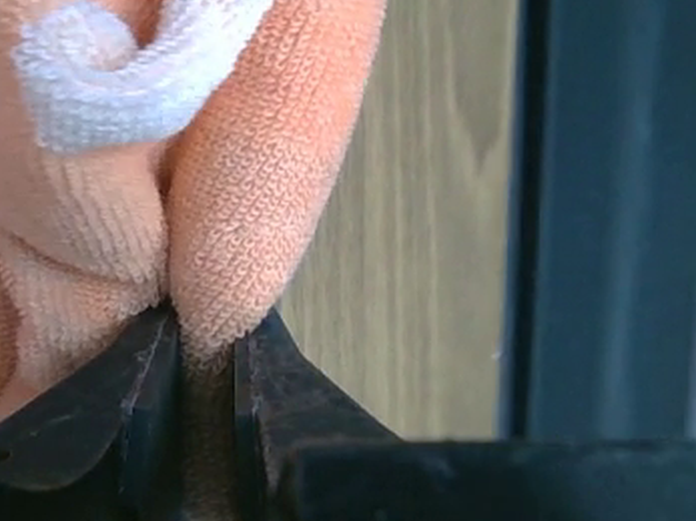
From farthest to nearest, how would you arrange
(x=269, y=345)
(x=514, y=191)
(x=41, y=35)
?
1. (x=514, y=191)
2. (x=269, y=345)
3. (x=41, y=35)

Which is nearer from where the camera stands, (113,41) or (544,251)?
(113,41)

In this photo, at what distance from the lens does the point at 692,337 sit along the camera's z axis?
360mm

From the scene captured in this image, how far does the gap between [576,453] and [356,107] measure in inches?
3.43

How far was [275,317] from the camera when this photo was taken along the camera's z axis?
0.123 m

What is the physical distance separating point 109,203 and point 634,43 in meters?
0.230

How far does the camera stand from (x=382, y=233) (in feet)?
0.665

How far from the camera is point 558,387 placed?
284mm

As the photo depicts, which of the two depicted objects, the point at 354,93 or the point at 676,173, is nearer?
the point at 354,93

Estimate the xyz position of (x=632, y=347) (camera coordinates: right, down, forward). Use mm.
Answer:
(108, 33, 320)

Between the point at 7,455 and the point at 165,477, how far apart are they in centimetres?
3.8

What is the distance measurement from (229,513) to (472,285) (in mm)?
134

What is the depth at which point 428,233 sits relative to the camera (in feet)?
0.712

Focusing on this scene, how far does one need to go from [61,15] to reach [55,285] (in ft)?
0.132

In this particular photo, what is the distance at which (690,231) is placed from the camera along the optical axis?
0.340 meters

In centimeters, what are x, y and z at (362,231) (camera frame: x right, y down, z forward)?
(0.3, -0.7, 19.7)

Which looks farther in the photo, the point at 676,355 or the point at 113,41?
the point at 676,355

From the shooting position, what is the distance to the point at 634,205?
11.80 inches

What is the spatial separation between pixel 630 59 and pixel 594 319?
0.301ft

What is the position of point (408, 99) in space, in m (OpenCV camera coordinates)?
(0.015, -0.041, 0.201)

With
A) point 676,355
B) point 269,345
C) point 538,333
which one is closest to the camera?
point 269,345

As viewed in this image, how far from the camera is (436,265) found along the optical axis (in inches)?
8.73

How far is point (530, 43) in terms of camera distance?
238 mm
